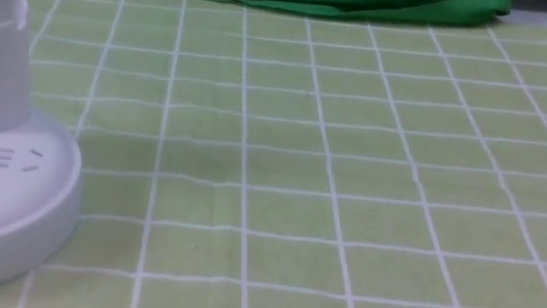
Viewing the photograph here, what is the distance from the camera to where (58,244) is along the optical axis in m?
0.36

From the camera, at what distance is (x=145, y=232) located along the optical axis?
0.38 m

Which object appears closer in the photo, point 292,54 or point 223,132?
point 223,132

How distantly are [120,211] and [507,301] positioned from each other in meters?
0.19

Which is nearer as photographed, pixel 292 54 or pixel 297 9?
pixel 292 54

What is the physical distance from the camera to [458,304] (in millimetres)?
375

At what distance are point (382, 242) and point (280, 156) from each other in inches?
3.35

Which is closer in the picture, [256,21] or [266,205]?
[266,205]

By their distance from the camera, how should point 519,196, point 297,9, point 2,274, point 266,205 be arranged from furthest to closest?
point 297,9
point 519,196
point 266,205
point 2,274

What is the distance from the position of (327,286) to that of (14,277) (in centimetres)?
14.1

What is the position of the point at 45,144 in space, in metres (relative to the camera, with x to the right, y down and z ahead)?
(-0.110, -0.005, 0.380)

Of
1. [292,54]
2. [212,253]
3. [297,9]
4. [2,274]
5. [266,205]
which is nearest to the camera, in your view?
[2,274]

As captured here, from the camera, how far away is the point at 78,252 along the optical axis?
0.36m

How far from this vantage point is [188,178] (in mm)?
426

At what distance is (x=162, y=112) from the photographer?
0.48 m

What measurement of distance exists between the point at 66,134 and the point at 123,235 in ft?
0.20

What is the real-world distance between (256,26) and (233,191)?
0.22m

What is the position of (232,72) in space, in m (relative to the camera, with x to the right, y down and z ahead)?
(-0.028, -0.055, 0.541)

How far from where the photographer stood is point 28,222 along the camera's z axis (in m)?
0.34

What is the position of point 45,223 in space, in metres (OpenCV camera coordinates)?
(-0.100, 0.030, 0.344)

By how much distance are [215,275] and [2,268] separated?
9.5 cm

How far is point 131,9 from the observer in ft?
1.99

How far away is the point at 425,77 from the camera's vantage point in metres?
0.57
